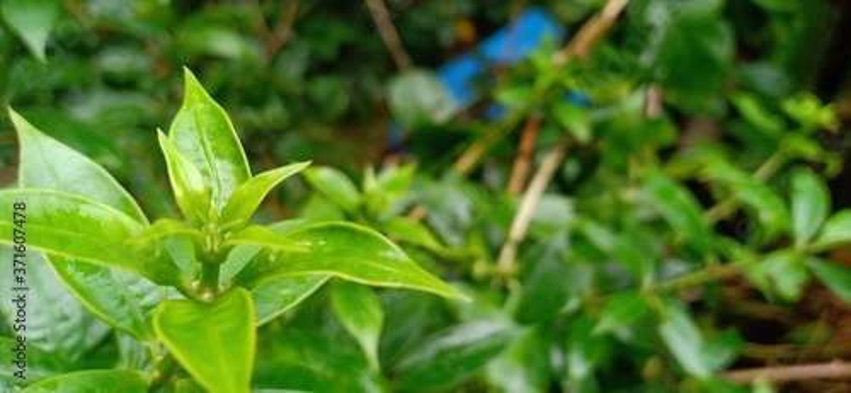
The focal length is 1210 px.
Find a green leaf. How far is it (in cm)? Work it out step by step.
Position in the image: (84, 276)
Edge pixels: (12, 111), (147, 342)
Span in pixels = sqrt((147 - 12)^2 + (342 - 111)^2) = 268 px
Real span ≈ 9.5 cm
Depth = focal length * real span / span in pixels = 1210 * 9.5 / 268 = 42.9 cm
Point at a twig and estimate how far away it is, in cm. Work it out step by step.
Position in the image: (530, 205)
Edge pixels: (499, 267), (565, 138)
Span in pixels = sqrt((565 - 499)^2 + (267 - 138)^2) = 145 px
Real span ≈ 8.5 cm
Depth = focal length * real span / span in pixels = 1210 * 8.5 / 145 = 70.9 cm
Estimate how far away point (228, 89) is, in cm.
83.7
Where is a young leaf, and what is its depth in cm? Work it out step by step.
Position in the image: (344, 261)
Edge pixels: (254, 257), (463, 296)
Span in pixels = sqrt((463 - 254)^2 + (296 - 257)^2) = 213 px
Real span ≈ 7.2 cm
Depth = focal length * real span / span in pixels = 1210 * 7.2 / 213 = 40.9 cm
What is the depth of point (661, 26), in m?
0.721
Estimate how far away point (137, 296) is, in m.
0.431
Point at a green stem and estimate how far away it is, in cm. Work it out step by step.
Position in the image: (705, 276)
Edge pixels: (649, 290), (761, 259)
Span in pixels = sqrt((761 - 649)^2 + (290 - 259)^2) = 116 px
Real span ≈ 6.0 cm
Depth = focal length * real span / span in pixels = 1210 * 6.0 / 116 = 62.6 cm
